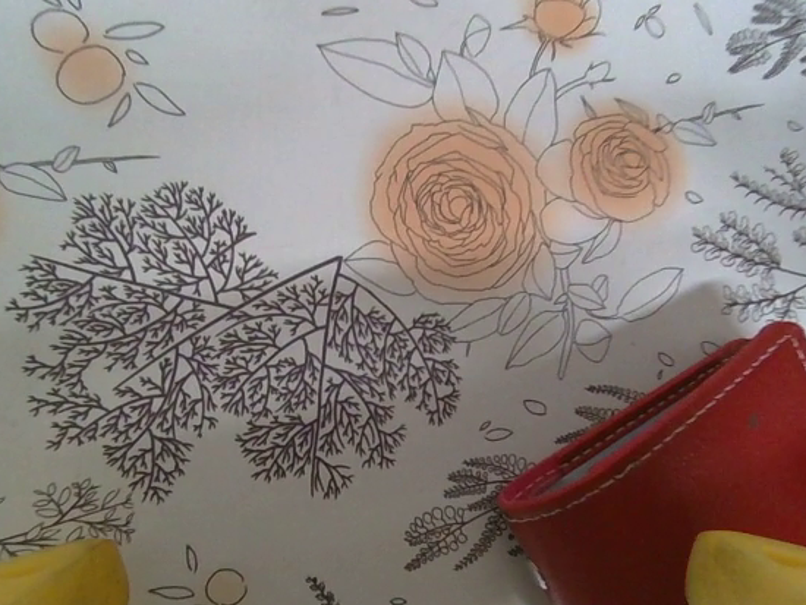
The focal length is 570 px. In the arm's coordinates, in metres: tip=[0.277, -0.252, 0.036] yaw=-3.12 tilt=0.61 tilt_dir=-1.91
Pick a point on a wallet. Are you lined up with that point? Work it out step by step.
Wallet: at (745, 446)
Where the gripper would land if lowered straight down: (381, 536)
Error right in the image ≈ 0.066 m
Error up in the image ≈ 0.018 m
Image right, in the arm's axes = (cos(yaw), sin(yaw)) = (cos(-3.12), sin(-3.12)) = (-1.000, -0.022)
Image up, in the arm's axes = (-sin(yaw), cos(yaw)) = (0.022, -1.000)
Move = error right × image right + error up × image up = 0.066 × (-1.000, -0.022) + 0.018 × (0.022, -1.000) = (-0.066, -0.019) m
Target = tip + move = (0.277, -0.252) + (-0.066, -0.019) = (0.211, -0.271) m
Length of the move = √((-0.066)² + (-0.019)²) = 0.069 m
Lined up (within 0.02 m)? 0.069 ≥ 0.02, so no
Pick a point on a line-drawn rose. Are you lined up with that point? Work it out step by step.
Line-drawn rose: at (457, 198)
Where the gripper would land if lowered straight down: (381, 536)
Error right in the image ≈ 0.018 m
Error up in the image ≈ 0.072 m
Image right, in the arm's axes = (cos(yaw), sin(yaw)) = (cos(-3.12), sin(-3.12)) = (-1.000, -0.022)
Image up, in the arm's axes = (-sin(yaw), cos(yaw)) = (0.022, -1.000)
Move = error right × image right + error up × image up = 0.018 × (-1.000, -0.022) + 0.072 × (0.022, -1.000) = (-0.016, -0.072) m
Target = tip + move = (0.277, -0.252) + (-0.016, -0.072) = (0.261, -0.324) m
Length of the move = √((-0.016)² + (-0.072)²) = 0.074 m
Lined up (within 0.02 m)? 0.074 ≥ 0.02, so no
